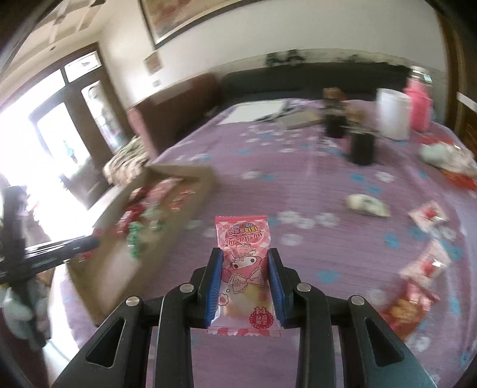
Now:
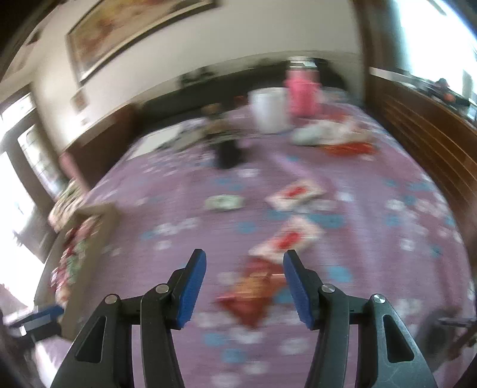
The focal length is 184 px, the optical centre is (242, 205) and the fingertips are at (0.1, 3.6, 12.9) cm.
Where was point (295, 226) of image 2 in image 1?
[437, 251]
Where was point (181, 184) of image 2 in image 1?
[305, 167]
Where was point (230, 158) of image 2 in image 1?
[366, 154]
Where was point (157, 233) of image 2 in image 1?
[281, 221]
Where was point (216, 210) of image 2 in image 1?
[358, 212]
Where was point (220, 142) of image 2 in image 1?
[357, 133]
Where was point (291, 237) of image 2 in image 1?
[433, 261]
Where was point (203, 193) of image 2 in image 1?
[337, 186]
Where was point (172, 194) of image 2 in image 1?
[294, 177]
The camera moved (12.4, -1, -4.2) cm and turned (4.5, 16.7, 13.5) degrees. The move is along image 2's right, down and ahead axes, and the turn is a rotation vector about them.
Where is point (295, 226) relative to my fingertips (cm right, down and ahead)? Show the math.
Same point in image 1: (437, 251)
Lens distortion: too large to triangulate
Depth ≈ 22.2 cm
Right of the camera ≈ 6.5 cm
Down from the camera ≈ 2.7 cm
Offset = (right, down, depth) - fingertips = (6.5, 2.7, 22.2) - (0.1, 3.6, 12.9) = (6.4, -0.9, 9.3) cm
Between the fingers? no
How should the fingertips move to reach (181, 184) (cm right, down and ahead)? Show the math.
Same point in image 1: (305, 167)
Lens distortion: too large to triangulate
Depth ≈ 34.8 cm
Right of the camera ≈ -12.2 cm
Down from the camera ≈ -4.2 cm
Offset = (right, down, depth) - fingertips = (-12.2, -4.2, 34.8) - (0.1, 3.6, 12.9) = (-12.3, -7.8, 21.9) cm
Between the fingers? no
